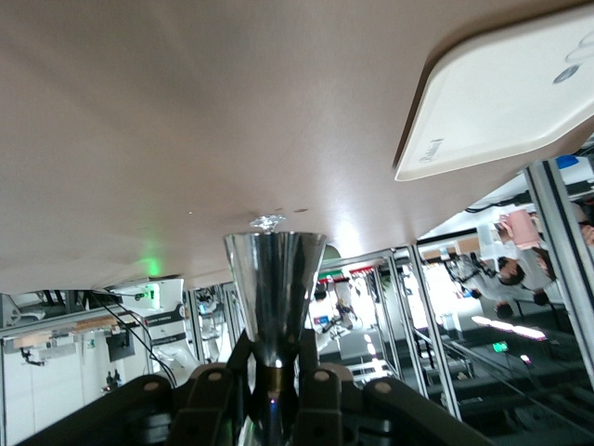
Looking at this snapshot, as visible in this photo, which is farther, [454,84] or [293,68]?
[454,84]

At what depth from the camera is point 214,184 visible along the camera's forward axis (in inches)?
16.72

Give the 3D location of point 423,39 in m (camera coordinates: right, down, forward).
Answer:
(0.082, -0.124, 0.236)

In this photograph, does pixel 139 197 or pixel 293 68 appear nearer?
pixel 293 68

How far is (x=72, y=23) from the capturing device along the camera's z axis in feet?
0.561

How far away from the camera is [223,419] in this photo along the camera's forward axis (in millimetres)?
91

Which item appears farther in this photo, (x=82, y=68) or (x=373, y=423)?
(x=82, y=68)

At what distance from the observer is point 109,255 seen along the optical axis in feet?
2.249

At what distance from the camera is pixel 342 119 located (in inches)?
12.88

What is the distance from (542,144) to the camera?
1.639 feet

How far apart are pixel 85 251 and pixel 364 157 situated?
1.627 ft

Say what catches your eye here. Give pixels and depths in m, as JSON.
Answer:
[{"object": "metal measuring cup", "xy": [275, 279], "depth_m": 0.127}]

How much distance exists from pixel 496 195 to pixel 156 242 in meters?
0.834

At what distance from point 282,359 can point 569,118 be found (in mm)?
489

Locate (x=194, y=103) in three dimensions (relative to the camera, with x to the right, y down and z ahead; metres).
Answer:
(-0.075, -0.088, 0.256)

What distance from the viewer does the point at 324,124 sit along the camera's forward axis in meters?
0.330

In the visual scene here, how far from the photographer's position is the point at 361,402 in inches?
4.36

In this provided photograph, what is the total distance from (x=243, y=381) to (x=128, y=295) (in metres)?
1.193
